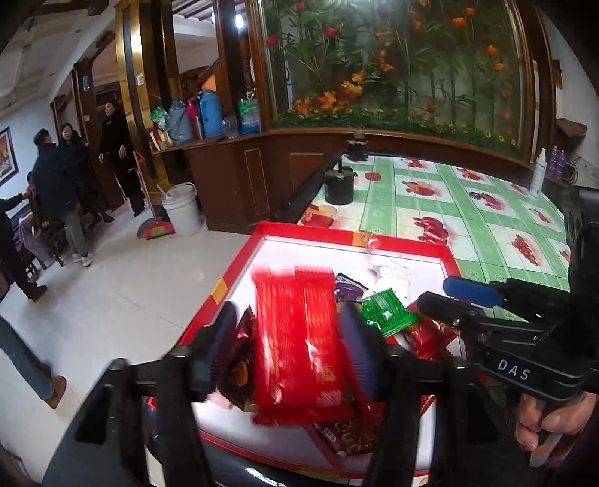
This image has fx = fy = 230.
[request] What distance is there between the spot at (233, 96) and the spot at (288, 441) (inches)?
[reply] 64.7 in
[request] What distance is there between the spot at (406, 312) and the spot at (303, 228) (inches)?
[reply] 6.7 in
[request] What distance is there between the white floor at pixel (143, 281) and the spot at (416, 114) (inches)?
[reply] 82.4 in
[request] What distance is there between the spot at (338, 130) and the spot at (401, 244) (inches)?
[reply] 45.1 in
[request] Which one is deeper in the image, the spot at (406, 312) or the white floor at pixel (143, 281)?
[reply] the white floor at pixel (143, 281)
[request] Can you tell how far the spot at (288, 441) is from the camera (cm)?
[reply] 12.0 cm
